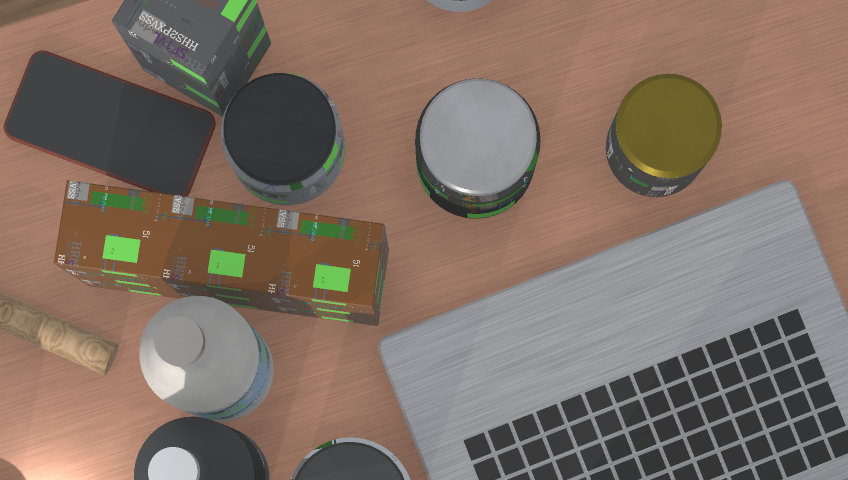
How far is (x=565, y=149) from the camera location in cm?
176.7

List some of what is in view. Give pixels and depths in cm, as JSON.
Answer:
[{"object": "jar", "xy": [283, 138], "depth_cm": 166.6}]

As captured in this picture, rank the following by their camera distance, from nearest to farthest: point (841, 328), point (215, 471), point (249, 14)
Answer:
point (215, 471)
point (249, 14)
point (841, 328)

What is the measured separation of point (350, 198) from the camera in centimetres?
176.3

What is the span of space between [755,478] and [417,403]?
25.2 cm

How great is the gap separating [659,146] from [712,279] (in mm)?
137

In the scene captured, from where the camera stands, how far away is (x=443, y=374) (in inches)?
68.35

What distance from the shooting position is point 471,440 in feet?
5.674

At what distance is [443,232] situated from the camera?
1.760m

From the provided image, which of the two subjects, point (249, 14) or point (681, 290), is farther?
point (681, 290)

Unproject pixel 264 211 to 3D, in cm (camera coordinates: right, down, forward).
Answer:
(-10.7, -1.9, 159.8)

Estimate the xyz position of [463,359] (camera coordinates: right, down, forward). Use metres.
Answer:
(0.029, 0.087, 1.737)

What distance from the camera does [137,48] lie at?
5.448 feet

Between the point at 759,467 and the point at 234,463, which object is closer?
the point at 234,463

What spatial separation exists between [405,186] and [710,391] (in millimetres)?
270

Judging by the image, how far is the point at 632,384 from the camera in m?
1.734

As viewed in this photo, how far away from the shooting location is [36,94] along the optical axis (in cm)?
176.5

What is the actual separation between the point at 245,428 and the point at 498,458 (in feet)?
0.613
